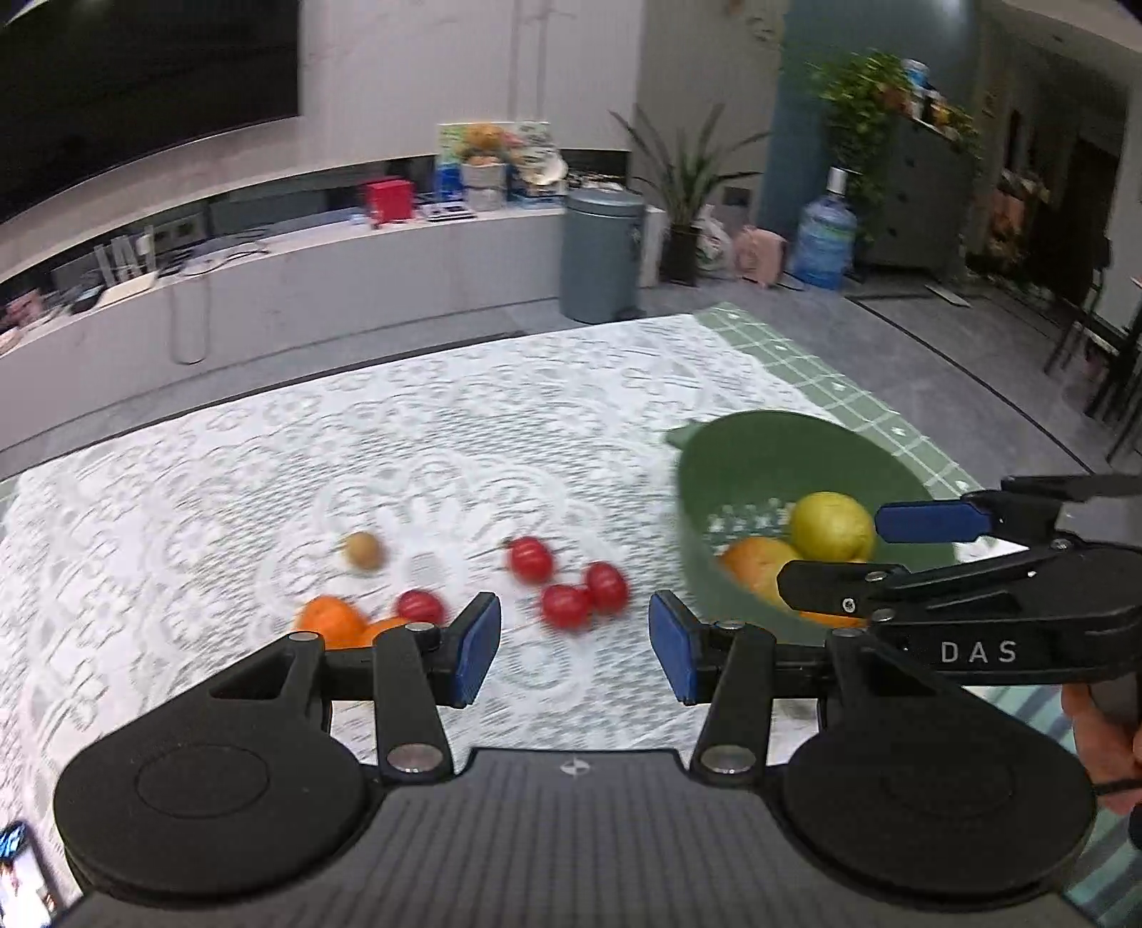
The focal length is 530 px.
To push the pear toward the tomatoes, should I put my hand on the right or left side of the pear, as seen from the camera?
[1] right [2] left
1
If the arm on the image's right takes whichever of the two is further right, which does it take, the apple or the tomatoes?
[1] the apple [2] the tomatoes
1
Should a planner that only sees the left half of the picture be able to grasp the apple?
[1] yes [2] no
2
